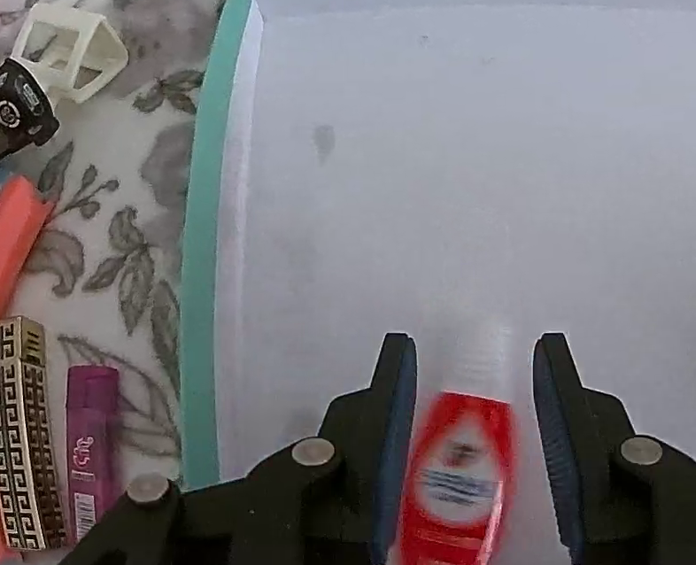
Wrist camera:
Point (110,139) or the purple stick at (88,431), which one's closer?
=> purple stick at (88,431)
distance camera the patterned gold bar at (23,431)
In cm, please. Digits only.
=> 15.6
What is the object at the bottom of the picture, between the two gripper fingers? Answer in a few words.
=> A small bottle
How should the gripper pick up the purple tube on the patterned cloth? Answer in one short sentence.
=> Close the fingers gently across its narrow sides, near the middle.
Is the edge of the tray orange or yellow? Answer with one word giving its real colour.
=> Teal
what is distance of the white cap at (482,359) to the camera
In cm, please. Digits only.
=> 13.8
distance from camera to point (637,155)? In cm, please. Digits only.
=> 16.5
